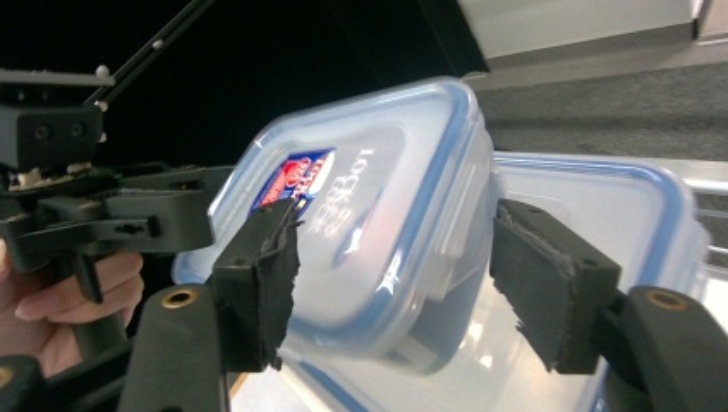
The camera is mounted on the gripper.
**Question:** How far does the surface at 466,55 lie from the point of view of this shot?
a. 114.5 inches b. 22.7 inches c. 66.8 inches d. 38.9 inches
**Answer:** c

**Question:** Looking at this photo, what's the depth of the surface at 196,95?
a. 65.7 inches b. 42.0 inches
**Answer:** b

**Question:** So how far is the surface at 174,198 from the surface at 605,315?
a. 29.9 inches b. 5.7 inches c. 17.2 inches d. 9.9 inches
**Answer:** b

**Question:** Estimate the camera's range to the surface at 593,345.
a. 1.8 inches b. 1.1 inches c. 0.7 inches d. 3.0 inches
**Answer:** d

**Question:** Is the surface at 605,315 at a shallower depth than the surface at 361,385?
a. Yes b. No
**Answer:** a

**Question:** How far is the surface at 361,385 to the surface at 466,55?
a. 41.2 inches b. 63.7 inches c. 98.5 inches d. 152.3 inches
**Answer:** b

**Question:** Which is the closer of the two, the surface at 174,198 or the surface at 476,19?
a. the surface at 476,19 b. the surface at 174,198
**Answer:** b

